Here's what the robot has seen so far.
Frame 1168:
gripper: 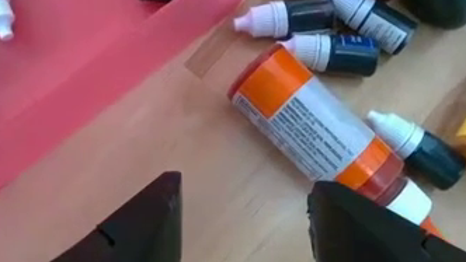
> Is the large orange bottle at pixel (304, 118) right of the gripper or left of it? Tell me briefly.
right
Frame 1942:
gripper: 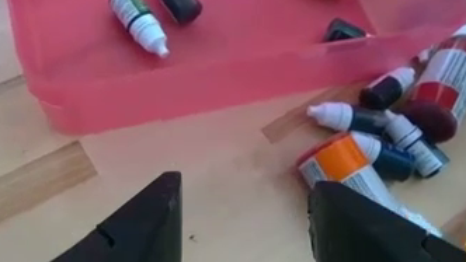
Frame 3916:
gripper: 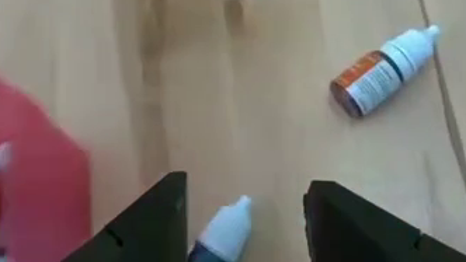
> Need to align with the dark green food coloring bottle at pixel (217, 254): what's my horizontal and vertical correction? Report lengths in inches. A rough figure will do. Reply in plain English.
0 inches to the left and 2 inches down to line up with the dark green food coloring bottle at pixel (217, 254).
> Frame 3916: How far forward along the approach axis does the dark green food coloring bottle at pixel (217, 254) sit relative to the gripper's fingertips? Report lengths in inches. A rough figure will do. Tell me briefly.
2 inches in the pointing direction.
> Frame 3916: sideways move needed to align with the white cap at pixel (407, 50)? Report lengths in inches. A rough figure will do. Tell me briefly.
It's 3 inches to the right.
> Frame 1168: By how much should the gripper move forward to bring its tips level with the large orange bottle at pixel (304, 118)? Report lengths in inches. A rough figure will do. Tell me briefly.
Around 3 inches forward.
